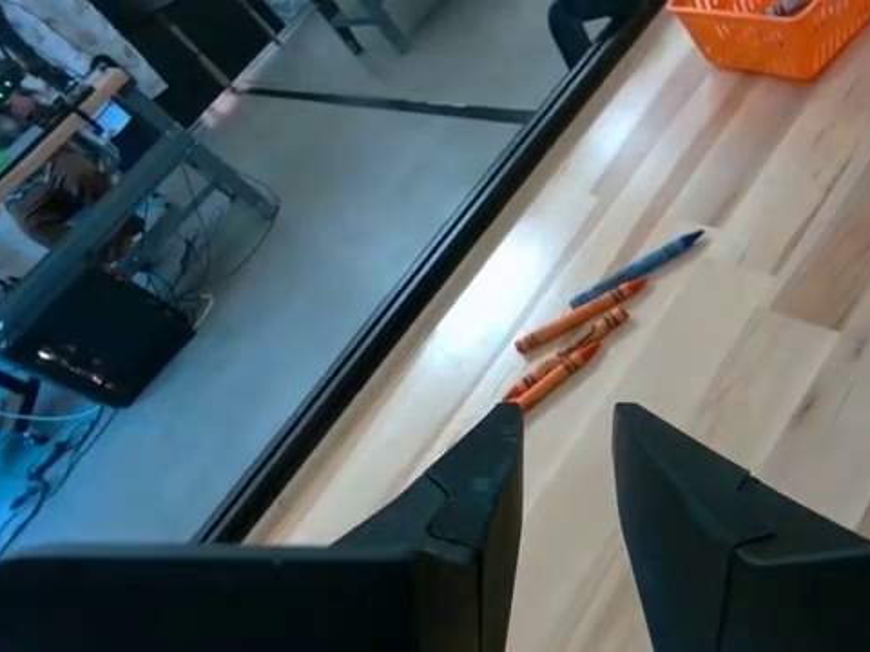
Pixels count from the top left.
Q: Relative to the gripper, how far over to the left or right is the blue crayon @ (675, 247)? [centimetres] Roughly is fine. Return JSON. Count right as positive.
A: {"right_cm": 8}
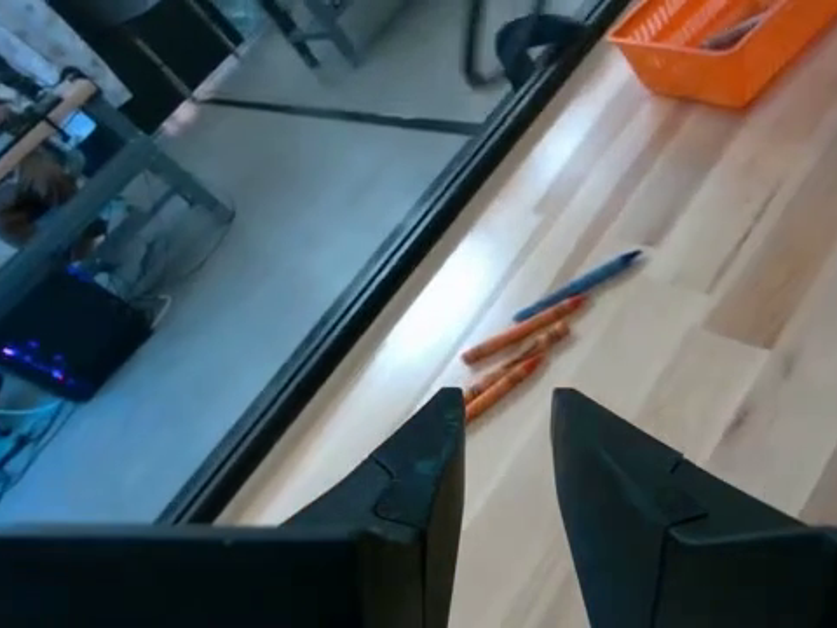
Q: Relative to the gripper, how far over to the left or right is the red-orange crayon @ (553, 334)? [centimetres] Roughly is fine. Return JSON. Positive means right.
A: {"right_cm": 5}
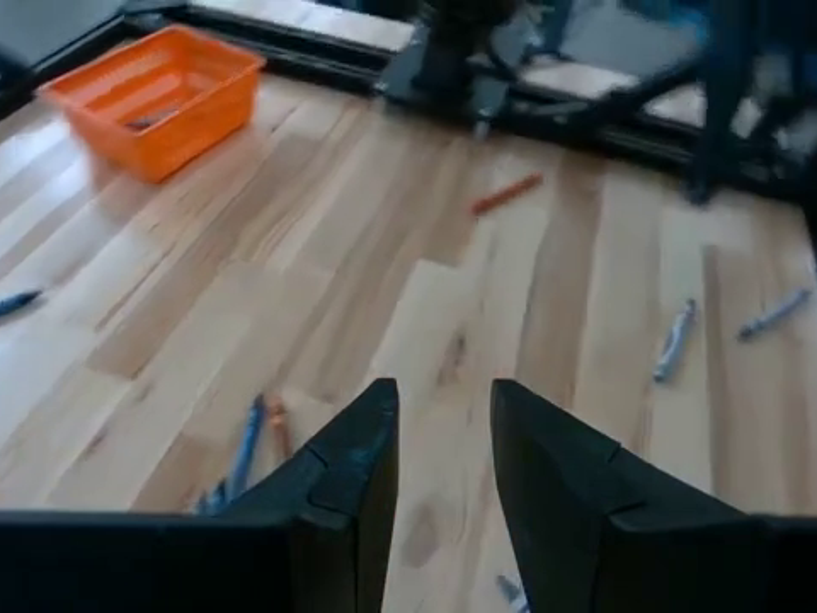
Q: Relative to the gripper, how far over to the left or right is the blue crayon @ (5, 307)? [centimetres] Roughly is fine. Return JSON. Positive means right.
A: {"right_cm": -27}
